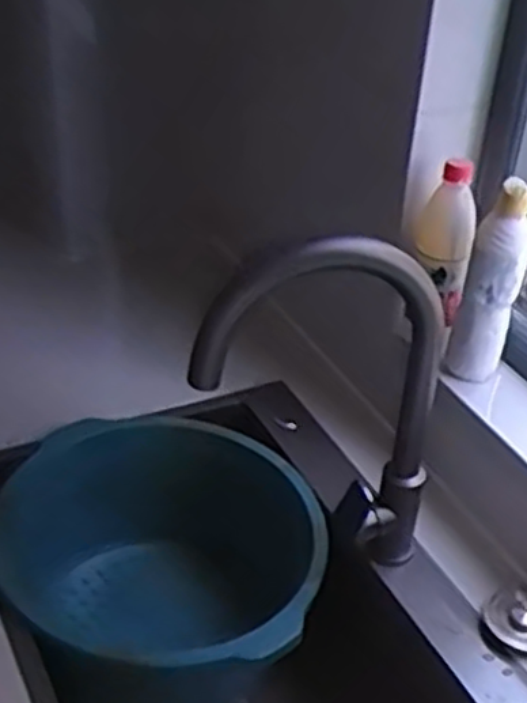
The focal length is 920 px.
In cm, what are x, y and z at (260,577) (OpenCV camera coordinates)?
(-0.5, 30.3, 121.1)

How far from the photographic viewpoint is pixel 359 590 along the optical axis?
1.035m

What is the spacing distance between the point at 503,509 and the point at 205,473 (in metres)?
0.422

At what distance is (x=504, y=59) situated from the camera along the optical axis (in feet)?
3.347

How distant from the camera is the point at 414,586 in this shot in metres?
0.985

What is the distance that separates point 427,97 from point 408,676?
2.143 feet

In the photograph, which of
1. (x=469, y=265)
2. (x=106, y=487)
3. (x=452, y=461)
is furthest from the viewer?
(x=106, y=487)

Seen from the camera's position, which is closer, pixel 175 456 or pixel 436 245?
pixel 436 245

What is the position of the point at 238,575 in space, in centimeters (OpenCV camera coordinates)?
(-3.4, 30.1, 121.0)

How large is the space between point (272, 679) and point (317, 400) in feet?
1.244

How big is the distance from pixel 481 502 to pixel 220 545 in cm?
41.2

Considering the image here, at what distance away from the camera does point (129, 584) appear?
1.161 m

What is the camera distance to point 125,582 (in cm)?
115.9

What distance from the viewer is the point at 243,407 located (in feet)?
4.033

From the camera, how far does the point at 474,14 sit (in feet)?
3.251

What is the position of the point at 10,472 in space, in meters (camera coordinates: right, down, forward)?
(-0.294, 0.142, 1.078)

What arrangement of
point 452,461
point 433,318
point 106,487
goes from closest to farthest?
point 433,318
point 452,461
point 106,487

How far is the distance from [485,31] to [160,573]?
0.750 meters

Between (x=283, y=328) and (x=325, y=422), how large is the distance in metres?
0.162

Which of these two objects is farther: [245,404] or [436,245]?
[245,404]

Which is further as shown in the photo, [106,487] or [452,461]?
[106,487]

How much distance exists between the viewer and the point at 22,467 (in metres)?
1.084

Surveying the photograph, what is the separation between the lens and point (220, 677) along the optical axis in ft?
3.430
